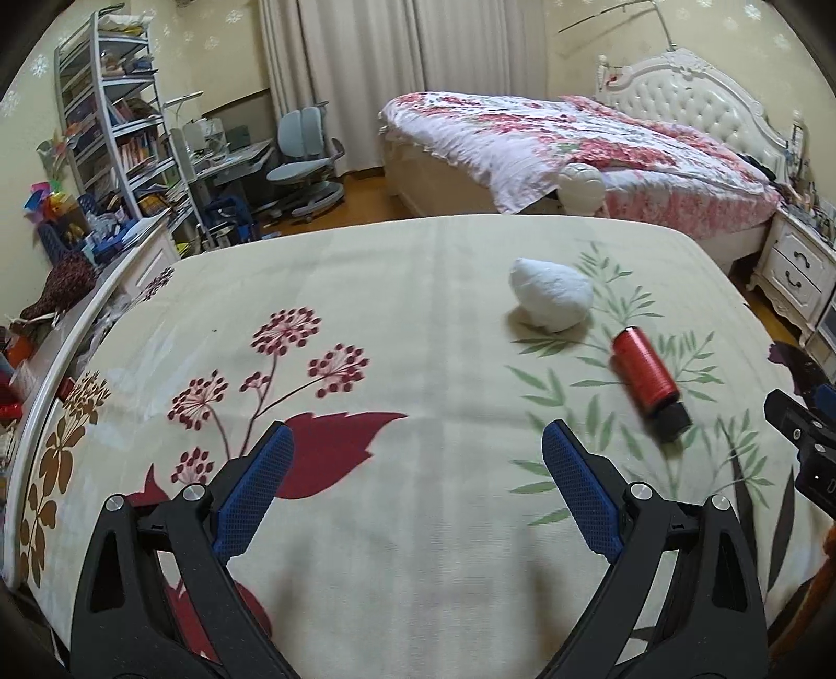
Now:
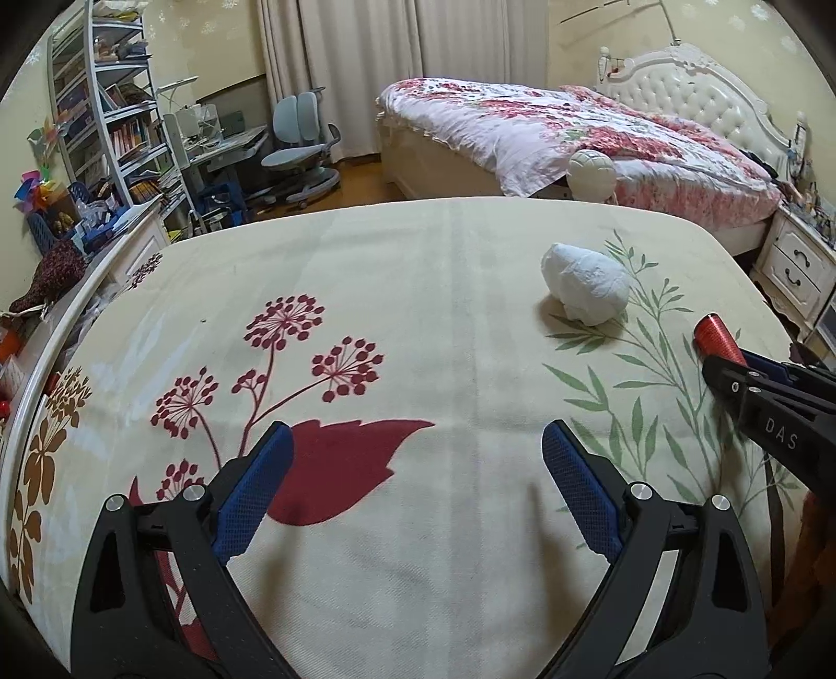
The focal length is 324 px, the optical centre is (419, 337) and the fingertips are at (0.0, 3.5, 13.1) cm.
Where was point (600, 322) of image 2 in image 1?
[563, 328]
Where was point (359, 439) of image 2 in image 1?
[344, 427]
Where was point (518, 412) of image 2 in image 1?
[480, 406]
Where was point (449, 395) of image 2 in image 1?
[421, 392]
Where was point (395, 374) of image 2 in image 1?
[377, 374]
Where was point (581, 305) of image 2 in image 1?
[545, 313]
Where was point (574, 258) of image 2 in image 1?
[536, 271]
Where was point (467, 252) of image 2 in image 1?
[447, 268]
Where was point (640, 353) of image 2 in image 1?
[602, 356]
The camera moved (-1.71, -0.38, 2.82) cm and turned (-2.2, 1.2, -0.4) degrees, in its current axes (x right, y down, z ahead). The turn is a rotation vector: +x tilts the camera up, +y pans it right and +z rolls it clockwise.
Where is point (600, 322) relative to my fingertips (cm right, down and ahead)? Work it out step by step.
Match in image 1: (563, 328)
Lens distortion: too large to triangulate
Depth ≈ 16.7 cm
Right of the camera ≈ 10.5 cm
Down from the camera ≈ -0.9 cm
From the fingertips = (right, down, depth) - fingertips = (10.5, -0.9, 16.7) - (0.0, 3.5, 13.1) = (10.5, -4.4, 3.6) cm
Is that point where the fingertips would close? no
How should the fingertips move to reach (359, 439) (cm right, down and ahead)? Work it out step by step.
Match in image 1: (344, 427)
Lens distortion: small
Without the rotation = (344, 427) rotated by (2.2, -1.2, 0.4) degrees = (337, 414)
Parallax in y = 414 - 439 = -25 px
Pixels from centre = 414 - 337 = 77 px
Depth = (focal length · move down - pixels from centre · move ahead) / parallax = (324 · (-0.38) - 77 · 2.82) / (-25) = (-123.12 - 217.14) / (-25) = -340.26 / (-25) = 13.6 cm
Right of the camera ≈ -2.7 cm
Down from the camera ≈ 4.5 cm
From the fingertips = (right, down, depth) - fingertips = (-2.7, 4.5, 13.6) - (0.0, 3.5, 13.1) = (-2.7, 1.0, 0.5) cm
Is that point where the fingertips would close? maybe
